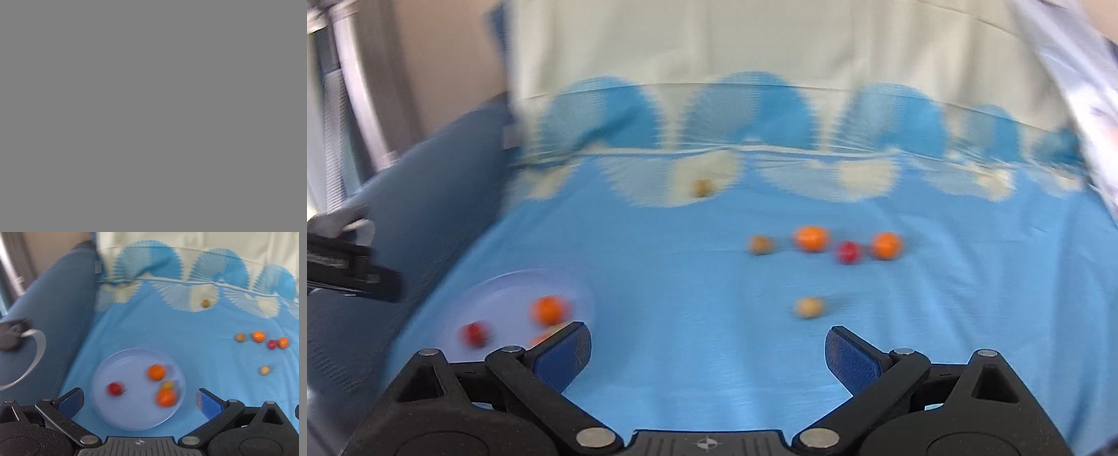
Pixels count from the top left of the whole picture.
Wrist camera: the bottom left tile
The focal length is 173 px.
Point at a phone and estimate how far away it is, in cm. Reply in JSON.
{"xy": [0, 336], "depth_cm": 25.3}
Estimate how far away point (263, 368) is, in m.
0.360
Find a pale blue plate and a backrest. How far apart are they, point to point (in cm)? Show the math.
Pale blue plate: pixel (123, 415), depth: about 32.1 cm
Backrest: pixel (192, 239), depth: about 50.8 cm
Offset in the image plane: about 56.4 cm
Depth offset = 50.8 - 32.1 = 18.7 cm
Total distance = sqrt(offset in the image plane^2 + depth offset^2) = sqrt(56.4^2 + 18.7^2) = 59.4 cm
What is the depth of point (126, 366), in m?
0.393
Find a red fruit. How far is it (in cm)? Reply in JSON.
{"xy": [115, 388], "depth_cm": 34.1}
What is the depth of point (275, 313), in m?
0.504
